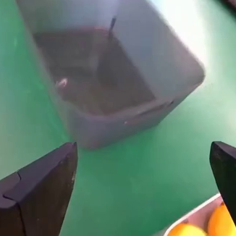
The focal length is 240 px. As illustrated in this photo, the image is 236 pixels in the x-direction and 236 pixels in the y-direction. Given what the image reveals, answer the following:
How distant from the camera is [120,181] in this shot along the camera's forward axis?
0.788 ft

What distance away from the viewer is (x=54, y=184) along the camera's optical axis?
0.266ft

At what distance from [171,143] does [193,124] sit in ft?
0.15

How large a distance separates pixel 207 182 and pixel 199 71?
12.5 centimetres

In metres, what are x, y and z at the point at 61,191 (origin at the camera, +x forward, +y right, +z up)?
(0.087, -0.020, -0.027)

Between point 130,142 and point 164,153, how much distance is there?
0.134 feet

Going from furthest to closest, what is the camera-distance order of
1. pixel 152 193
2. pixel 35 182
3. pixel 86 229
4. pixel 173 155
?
pixel 173 155, pixel 152 193, pixel 86 229, pixel 35 182

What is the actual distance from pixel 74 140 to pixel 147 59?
137 mm

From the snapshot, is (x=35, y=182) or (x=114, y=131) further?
(x=114, y=131)

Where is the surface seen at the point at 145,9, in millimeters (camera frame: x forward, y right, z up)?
(274, 32, 127)

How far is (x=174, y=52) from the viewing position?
252mm

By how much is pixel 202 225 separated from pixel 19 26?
1.038 feet

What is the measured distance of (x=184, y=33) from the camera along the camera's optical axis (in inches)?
15.60

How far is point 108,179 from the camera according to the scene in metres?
0.24

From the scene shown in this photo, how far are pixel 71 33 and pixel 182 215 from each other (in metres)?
0.27

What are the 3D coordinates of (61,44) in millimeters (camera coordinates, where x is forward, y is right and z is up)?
(314, -73, 97)

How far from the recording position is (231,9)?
47.3 cm

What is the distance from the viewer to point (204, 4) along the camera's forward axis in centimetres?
46.0

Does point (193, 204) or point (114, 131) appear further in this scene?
point (193, 204)

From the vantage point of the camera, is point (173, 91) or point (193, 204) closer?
point (193, 204)

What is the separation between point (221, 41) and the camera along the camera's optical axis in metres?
0.41

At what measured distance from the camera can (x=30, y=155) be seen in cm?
23.4

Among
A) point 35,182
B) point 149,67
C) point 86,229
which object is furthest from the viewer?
point 149,67
